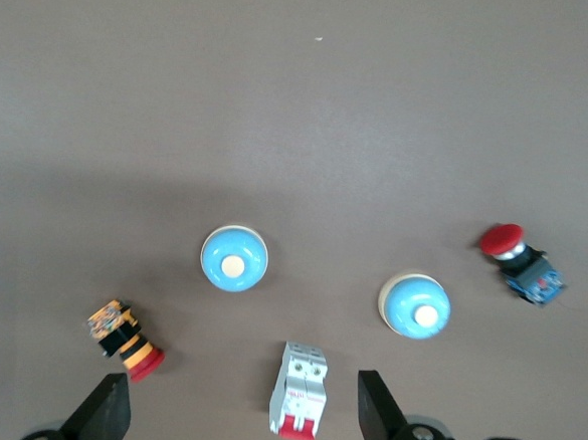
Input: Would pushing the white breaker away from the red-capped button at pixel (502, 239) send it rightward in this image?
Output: no
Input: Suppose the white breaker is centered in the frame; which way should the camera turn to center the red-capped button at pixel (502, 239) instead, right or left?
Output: right
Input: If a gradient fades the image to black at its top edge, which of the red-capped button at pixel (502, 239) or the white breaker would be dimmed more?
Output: the red-capped button
